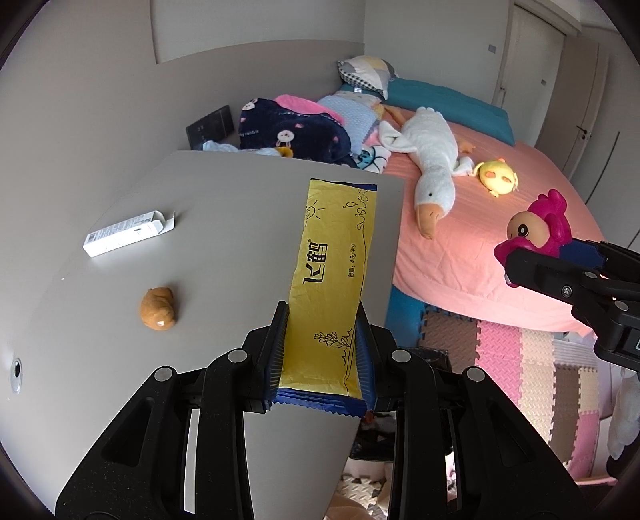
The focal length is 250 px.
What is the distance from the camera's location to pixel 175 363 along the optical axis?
0.598 feet

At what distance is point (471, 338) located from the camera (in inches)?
36.31

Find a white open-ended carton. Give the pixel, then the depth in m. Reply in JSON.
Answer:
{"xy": [128, 233], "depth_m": 0.259}

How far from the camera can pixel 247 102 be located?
0.646 metres

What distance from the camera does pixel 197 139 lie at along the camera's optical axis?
506mm

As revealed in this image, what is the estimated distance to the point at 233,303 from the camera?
0.228 m

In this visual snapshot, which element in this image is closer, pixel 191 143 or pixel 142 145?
pixel 142 145

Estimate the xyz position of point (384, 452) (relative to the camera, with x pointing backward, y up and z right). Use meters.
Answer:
(-0.543, -0.588, 0.188)

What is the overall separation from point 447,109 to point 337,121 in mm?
1379

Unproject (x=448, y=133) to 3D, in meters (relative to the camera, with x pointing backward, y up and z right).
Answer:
(-0.907, 0.545, 0.572)

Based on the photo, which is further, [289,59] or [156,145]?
[289,59]

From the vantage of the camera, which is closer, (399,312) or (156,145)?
(156,145)

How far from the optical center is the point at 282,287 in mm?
241

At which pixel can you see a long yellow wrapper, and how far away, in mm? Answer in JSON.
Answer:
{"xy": [332, 276], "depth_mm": 120}

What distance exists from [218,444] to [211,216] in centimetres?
30.9

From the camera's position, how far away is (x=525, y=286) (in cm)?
9.0

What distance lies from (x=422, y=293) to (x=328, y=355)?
942 mm

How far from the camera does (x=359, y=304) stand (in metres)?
0.111

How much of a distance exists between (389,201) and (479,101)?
1946 mm
